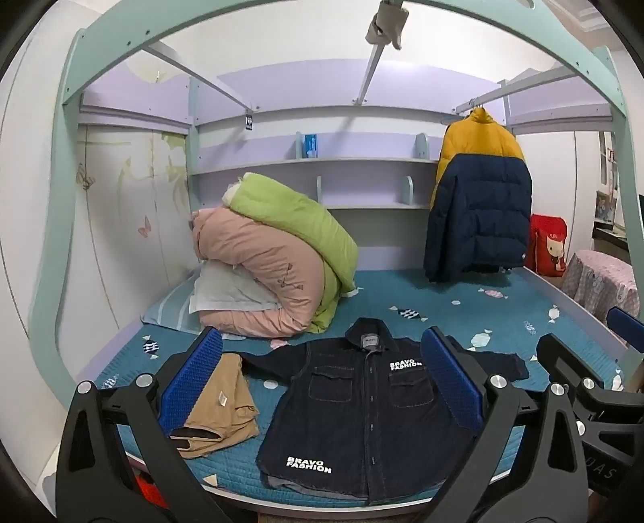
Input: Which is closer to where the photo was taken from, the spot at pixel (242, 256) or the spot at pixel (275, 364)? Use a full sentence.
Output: Checking the spot at pixel (242, 256) against the spot at pixel (275, 364), the one with less depth is the spot at pixel (275, 364).
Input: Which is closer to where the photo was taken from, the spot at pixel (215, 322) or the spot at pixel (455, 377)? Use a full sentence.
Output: Checking the spot at pixel (215, 322) against the spot at pixel (455, 377), the one with less depth is the spot at pixel (455, 377).
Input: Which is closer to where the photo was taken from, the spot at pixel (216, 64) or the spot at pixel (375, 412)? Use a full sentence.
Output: Checking the spot at pixel (216, 64) against the spot at pixel (375, 412), the one with less depth is the spot at pixel (375, 412).
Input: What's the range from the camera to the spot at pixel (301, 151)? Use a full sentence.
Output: The spot at pixel (301, 151) has a depth from the camera of 112.7 centimeters.
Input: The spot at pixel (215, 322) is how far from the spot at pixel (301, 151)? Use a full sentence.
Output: Between the spot at pixel (301, 151) and the spot at pixel (215, 322), the distance is 86.8 centimeters.
